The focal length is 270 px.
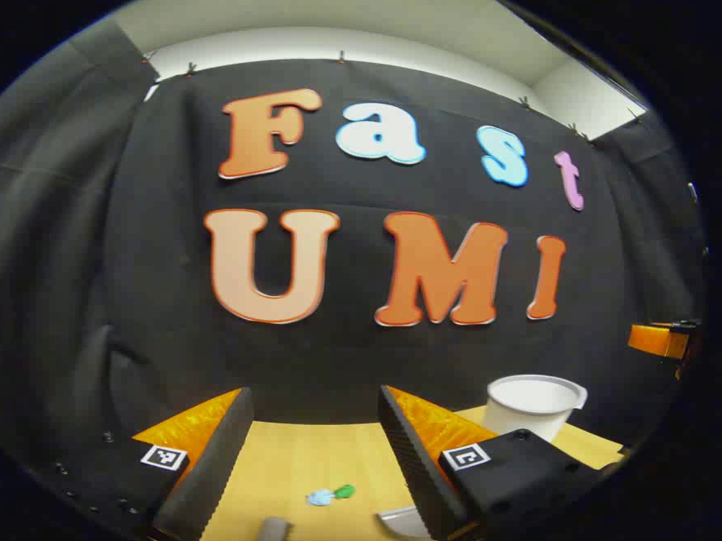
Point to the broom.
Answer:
[273, 540]

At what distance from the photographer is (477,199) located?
0.69 m

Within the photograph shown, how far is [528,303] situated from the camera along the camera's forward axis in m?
0.73

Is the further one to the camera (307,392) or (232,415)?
(307,392)

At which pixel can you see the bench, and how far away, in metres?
(284,468), 0.431 metres

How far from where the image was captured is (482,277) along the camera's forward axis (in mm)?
687

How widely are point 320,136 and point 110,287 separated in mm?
695

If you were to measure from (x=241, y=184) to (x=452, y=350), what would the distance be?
29.31 inches

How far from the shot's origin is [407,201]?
64.4 cm

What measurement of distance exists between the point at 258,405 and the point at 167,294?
1.382 feet

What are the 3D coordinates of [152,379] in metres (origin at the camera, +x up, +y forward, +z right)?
(-0.329, 0.460, -0.528)

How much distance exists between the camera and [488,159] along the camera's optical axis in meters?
0.68

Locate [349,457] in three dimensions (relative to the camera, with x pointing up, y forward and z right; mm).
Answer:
(-538, 505, -2)

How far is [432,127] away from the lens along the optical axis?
0.67 meters

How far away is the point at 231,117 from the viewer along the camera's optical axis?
1.803 ft

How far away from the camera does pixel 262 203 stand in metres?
0.57

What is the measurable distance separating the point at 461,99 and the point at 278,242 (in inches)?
33.32

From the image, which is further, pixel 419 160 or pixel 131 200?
pixel 419 160

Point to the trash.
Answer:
(327, 495)
